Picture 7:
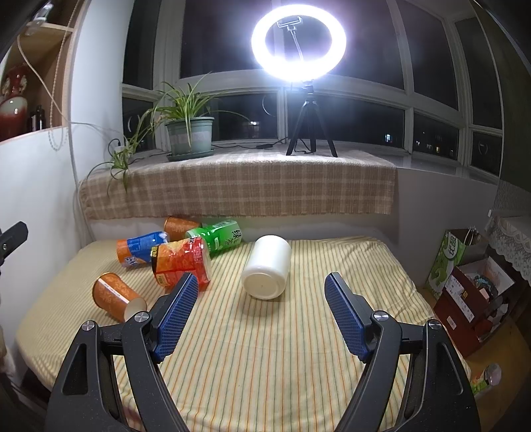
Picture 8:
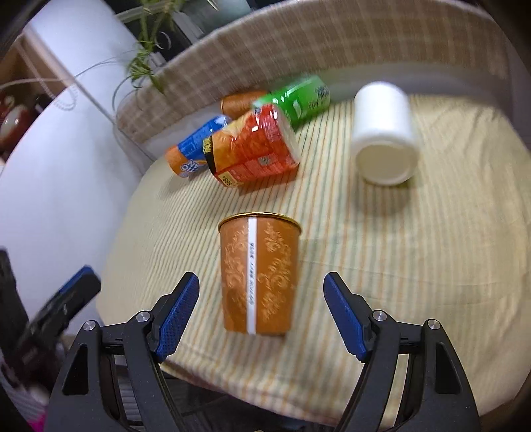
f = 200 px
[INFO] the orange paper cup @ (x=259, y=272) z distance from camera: 13.1 cm
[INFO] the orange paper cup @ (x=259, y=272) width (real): 5.6 cm
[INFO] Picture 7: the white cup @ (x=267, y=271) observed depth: 28.7 cm
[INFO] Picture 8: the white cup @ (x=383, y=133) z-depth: 13.2 cm
